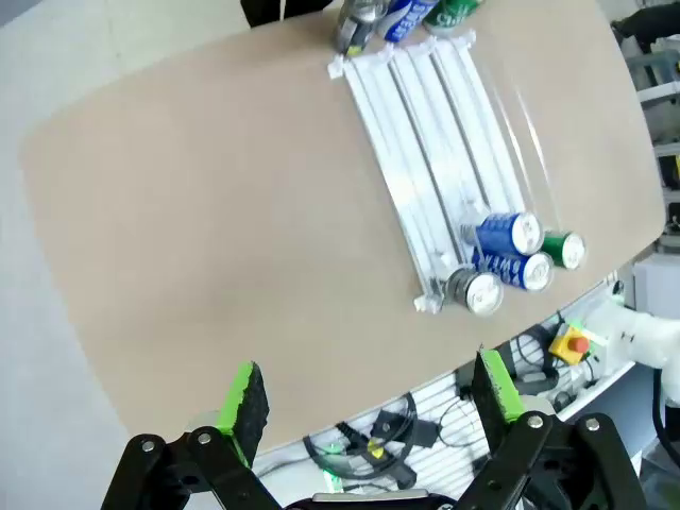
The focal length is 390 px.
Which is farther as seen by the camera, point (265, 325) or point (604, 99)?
point (604, 99)

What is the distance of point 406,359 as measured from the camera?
22.44 inches

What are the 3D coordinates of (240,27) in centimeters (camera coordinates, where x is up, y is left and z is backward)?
(89.0, 37.9, -125.3)

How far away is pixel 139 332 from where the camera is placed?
1.589 feet

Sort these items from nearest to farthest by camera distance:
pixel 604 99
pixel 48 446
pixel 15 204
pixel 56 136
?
1. pixel 56 136
2. pixel 604 99
3. pixel 15 204
4. pixel 48 446

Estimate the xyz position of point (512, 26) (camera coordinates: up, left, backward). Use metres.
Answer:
(0.419, -0.310, -0.551)

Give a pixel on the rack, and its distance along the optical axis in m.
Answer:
(424, 126), 0.528 m

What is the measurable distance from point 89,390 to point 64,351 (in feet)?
0.622

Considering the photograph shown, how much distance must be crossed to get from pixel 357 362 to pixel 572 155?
530mm

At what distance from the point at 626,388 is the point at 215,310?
3.419ft

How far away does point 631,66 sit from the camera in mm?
1723

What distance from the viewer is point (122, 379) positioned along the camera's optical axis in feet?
1.589

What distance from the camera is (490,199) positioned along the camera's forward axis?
1.843 feet

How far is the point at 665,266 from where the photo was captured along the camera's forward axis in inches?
62.69

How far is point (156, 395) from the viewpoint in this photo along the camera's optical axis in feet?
1.632

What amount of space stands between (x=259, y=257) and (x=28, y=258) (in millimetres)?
1297

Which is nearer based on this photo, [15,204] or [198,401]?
[198,401]

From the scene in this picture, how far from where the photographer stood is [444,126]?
535 mm
